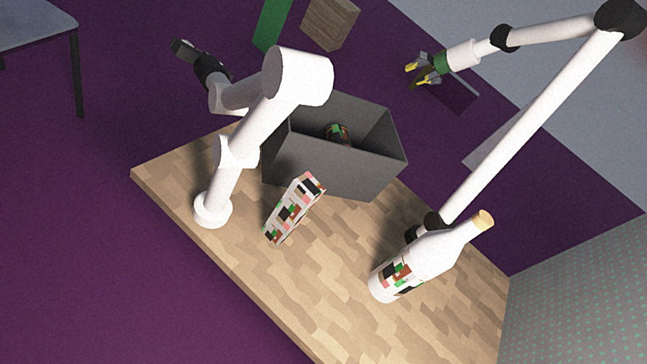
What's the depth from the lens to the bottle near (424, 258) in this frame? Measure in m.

0.591 m

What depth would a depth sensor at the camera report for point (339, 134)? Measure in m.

0.841 m

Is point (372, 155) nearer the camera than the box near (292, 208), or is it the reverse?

the box near (292, 208)

